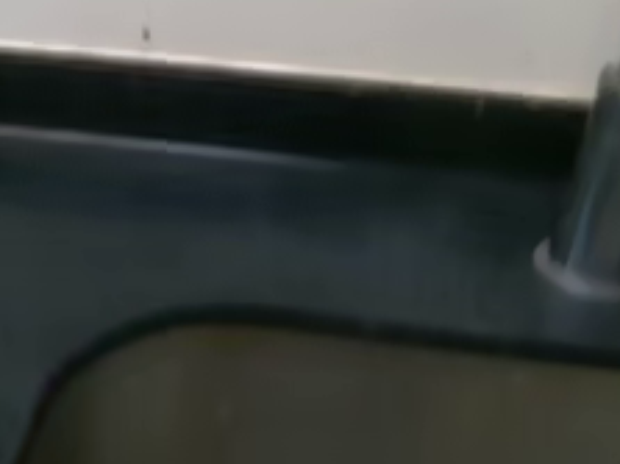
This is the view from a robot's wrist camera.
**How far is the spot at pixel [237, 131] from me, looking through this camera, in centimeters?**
50.0 cm

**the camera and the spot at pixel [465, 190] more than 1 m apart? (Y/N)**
N

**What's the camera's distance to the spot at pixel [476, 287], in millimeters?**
419 mm

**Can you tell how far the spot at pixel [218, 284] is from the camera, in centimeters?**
39.9 cm

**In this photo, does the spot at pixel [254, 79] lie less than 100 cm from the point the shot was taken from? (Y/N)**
Y

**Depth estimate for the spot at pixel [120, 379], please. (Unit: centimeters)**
34.8 cm

